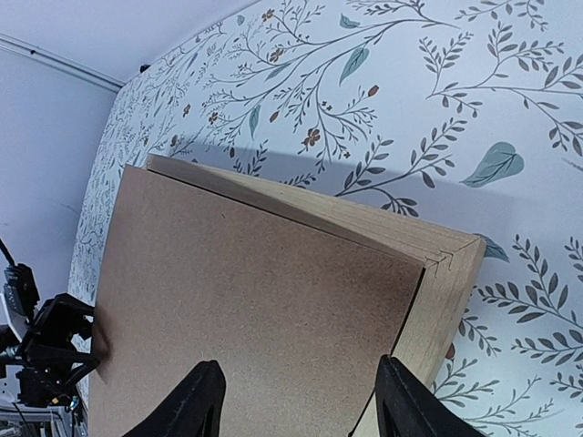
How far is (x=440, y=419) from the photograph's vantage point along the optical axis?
0.055 meters

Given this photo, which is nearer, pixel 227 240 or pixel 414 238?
pixel 414 238

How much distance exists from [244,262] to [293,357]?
0.062m

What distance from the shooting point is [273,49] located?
0.255 m

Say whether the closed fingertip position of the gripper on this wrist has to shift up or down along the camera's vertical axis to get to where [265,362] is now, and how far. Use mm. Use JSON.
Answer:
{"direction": "down", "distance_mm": 26}

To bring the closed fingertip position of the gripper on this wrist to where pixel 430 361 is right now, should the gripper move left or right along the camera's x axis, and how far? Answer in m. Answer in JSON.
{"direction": "right", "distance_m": 0.054}

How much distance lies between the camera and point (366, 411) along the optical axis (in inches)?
4.68

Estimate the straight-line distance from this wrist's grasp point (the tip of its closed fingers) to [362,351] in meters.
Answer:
0.044

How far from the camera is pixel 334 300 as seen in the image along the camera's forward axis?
13.9 cm

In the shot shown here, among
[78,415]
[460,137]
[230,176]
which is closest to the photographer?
[460,137]

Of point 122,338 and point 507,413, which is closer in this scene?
point 507,413

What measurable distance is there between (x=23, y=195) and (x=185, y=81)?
1.952ft

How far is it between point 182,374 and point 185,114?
0.283 m

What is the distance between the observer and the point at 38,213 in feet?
2.028

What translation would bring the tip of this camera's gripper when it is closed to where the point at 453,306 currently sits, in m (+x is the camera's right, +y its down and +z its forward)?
(0.060, -0.018, 0.012)

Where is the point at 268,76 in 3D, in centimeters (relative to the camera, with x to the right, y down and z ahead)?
(-2.2, -12.1, 25.0)

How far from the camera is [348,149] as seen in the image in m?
0.181

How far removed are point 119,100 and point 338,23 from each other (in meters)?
0.647

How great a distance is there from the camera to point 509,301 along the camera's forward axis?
10.8cm

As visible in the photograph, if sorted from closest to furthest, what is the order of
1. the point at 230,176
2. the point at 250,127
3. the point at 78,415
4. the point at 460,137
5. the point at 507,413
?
1. the point at 507,413
2. the point at 460,137
3. the point at 230,176
4. the point at 250,127
5. the point at 78,415

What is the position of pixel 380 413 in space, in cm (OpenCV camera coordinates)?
(2.8, 6.4, 8.5)

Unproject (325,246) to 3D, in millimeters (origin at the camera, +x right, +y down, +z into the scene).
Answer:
(15, 14, 148)

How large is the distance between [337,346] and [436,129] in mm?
119

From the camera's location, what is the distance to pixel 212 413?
0.082m

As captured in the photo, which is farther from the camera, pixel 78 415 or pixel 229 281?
pixel 78 415

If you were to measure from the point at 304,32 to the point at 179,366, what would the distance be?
28.4 cm

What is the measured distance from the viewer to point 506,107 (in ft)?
0.400
